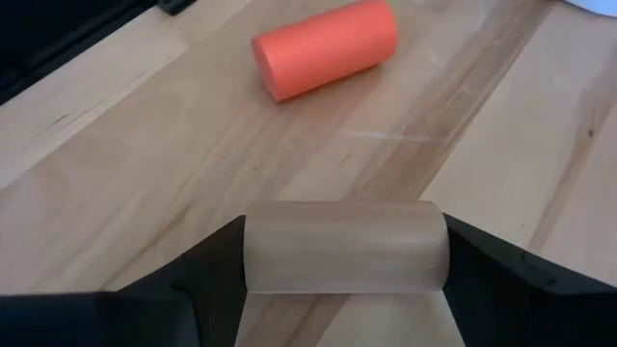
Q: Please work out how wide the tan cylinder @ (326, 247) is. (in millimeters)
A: 27 mm
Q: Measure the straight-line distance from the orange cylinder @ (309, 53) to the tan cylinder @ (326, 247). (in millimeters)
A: 81 mm
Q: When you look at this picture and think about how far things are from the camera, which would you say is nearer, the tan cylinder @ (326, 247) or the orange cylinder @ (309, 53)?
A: the tan cylinder
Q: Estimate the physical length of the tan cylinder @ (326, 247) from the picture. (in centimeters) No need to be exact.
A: 6 cm
